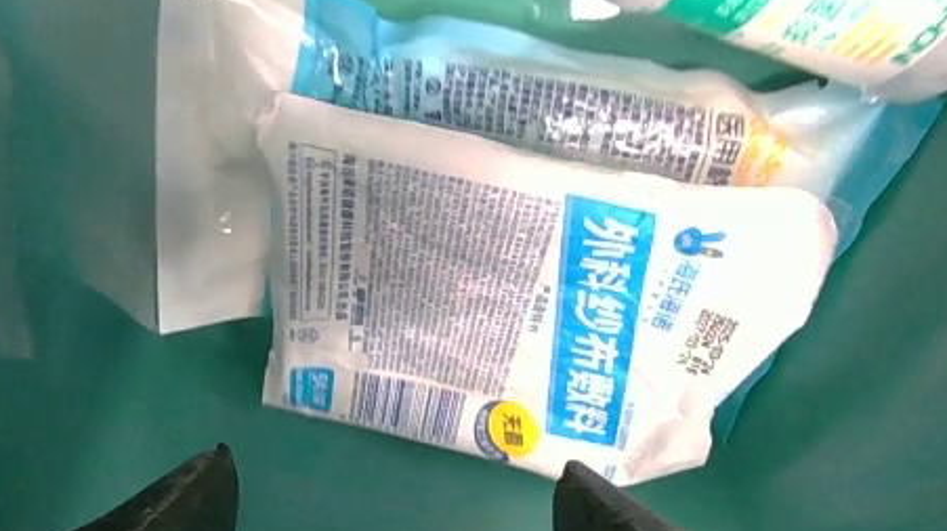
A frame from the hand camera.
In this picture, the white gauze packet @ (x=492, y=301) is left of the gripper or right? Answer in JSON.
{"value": "right"}

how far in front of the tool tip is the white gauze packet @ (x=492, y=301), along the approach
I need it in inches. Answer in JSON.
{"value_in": 1.6}

